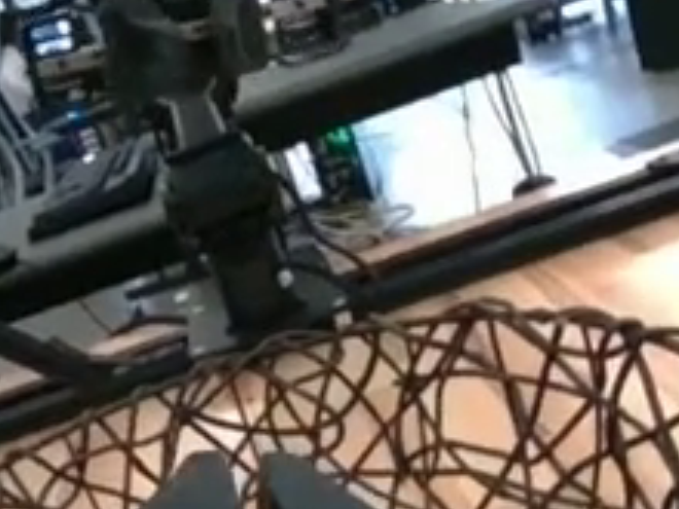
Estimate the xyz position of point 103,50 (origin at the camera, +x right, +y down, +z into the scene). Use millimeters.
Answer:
(-135, -116, 562)

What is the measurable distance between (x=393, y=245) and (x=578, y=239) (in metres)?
0.159

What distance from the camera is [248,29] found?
59.6 centimetres

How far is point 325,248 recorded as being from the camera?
821 mm

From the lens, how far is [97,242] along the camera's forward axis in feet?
3.574

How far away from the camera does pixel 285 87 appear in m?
1.089

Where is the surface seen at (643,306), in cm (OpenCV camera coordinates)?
(17.9, 3.3, 64.6)

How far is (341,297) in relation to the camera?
30.04 inches

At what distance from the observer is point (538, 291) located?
28.36 inches

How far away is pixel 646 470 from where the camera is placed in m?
0.474

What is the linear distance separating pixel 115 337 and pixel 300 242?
0.742ft

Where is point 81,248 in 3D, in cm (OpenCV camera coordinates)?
(-28.7, -0.7, 108.7)

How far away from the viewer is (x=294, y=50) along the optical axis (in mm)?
1393

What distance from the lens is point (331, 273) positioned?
78.8cm
